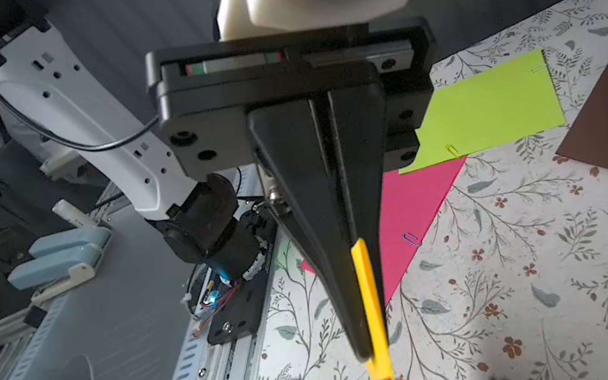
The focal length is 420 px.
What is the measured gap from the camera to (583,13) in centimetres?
50.7

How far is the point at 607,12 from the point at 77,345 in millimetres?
892

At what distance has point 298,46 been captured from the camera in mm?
148

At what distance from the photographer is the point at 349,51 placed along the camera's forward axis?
0.497ft

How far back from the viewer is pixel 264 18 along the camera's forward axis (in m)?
0.090

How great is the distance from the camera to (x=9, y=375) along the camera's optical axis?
815 millimetres

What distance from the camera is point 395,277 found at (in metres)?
0.442

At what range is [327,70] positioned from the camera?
146mm

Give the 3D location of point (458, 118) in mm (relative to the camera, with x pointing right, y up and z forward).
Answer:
(209, 90, 534)

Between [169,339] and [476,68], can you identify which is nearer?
[476,68]

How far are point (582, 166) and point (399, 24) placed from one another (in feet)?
1.086

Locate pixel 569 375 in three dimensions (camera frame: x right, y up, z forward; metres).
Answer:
(0.198, -0.130, 0.285)

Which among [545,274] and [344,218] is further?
[545,274]

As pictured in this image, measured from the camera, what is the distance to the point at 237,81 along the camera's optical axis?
14.3 centimetres

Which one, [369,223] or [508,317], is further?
[508,317]

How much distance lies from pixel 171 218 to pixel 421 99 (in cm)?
38.9

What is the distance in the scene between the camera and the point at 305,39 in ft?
0.491

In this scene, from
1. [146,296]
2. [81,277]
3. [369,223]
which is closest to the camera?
[369,223]

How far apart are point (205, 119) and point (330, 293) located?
0.214 ft

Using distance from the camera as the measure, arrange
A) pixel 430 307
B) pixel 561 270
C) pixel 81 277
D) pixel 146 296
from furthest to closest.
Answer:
pixel 81 277 > pixel 146 296 > pixel 430 307 > pixel 561 270

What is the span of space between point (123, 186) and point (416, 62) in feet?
1.325

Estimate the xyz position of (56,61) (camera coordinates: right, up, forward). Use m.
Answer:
(-0.206, 0.106, 0.421)

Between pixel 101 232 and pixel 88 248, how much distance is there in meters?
0.045
